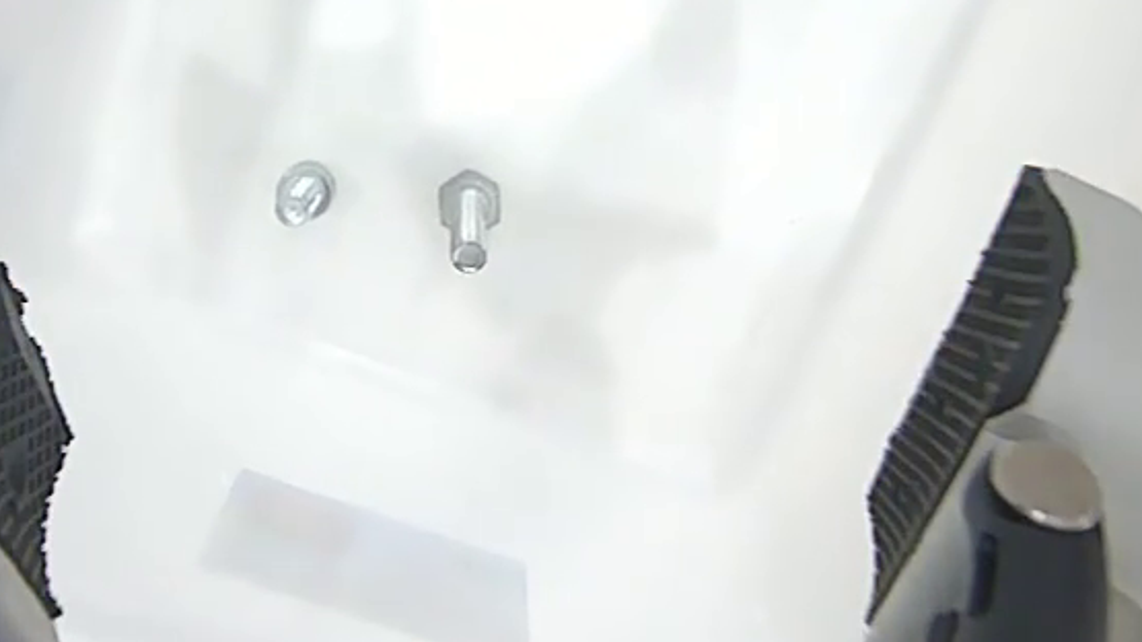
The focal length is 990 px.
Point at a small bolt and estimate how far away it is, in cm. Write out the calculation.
Pixel: (466, 219)
Edge pixels: (469, 169), (469, 272)
Apparent size = 272 − 169 = 103 px
Real size ≈ 2.3 cm
Depth = focal length × real size ÷ apparent size = 990 × 2.3 ÷ 103 = 22.1 cm
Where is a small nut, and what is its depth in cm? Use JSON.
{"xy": [303, 186], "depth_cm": 22.4}
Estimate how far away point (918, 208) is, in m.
0.240
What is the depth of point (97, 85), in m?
0.220
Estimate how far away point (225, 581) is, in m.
0.169
